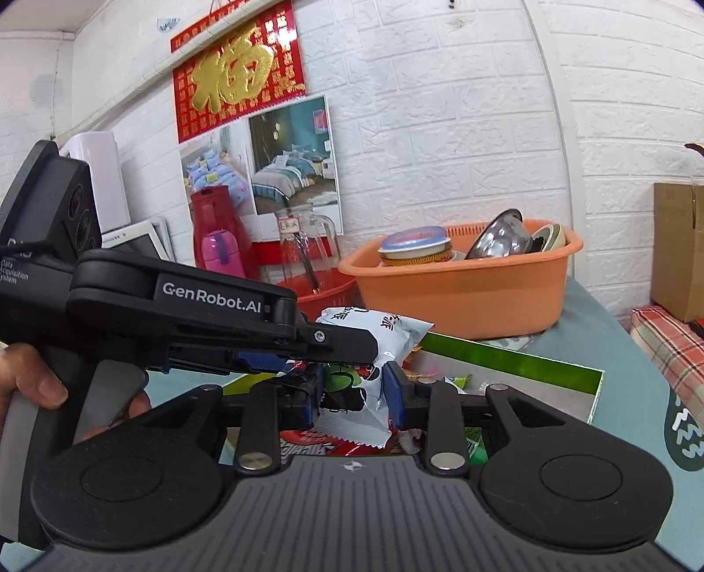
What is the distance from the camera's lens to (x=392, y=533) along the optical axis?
0.039 m

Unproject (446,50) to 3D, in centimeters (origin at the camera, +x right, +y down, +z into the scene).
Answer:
(16.9, -43.1, 47.2)

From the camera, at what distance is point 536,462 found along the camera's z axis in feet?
0.166

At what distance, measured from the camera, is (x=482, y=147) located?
1.706 ft

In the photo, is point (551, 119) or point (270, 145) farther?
point (270, 145)

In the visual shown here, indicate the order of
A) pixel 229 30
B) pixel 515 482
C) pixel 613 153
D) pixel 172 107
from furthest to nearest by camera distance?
pixel 172 107 → pixel 229 30 → pixel 613 153 → pixel 515 482

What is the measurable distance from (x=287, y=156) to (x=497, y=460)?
2.098ft

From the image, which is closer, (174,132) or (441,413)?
(441,413)

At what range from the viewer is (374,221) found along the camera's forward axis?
62.3cm

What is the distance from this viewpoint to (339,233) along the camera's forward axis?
2.037 feet

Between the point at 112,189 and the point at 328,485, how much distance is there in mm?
907

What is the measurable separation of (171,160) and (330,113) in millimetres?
435

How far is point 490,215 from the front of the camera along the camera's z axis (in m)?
0.558

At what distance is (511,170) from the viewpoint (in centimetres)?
51.9

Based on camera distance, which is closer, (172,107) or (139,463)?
(139,463)

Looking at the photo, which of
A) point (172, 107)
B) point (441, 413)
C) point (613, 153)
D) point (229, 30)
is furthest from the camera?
point (172, 107)

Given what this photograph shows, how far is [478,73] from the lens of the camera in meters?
0.472

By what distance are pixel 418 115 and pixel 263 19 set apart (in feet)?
1.359

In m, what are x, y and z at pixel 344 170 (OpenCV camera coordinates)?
(-0.019, -0.221, 0.604)

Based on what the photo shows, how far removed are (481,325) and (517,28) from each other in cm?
55.1

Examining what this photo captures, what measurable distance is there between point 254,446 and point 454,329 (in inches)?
14.01

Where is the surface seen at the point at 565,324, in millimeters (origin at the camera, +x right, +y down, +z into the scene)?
(283, 52, 372)

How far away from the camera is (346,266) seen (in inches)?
16.39
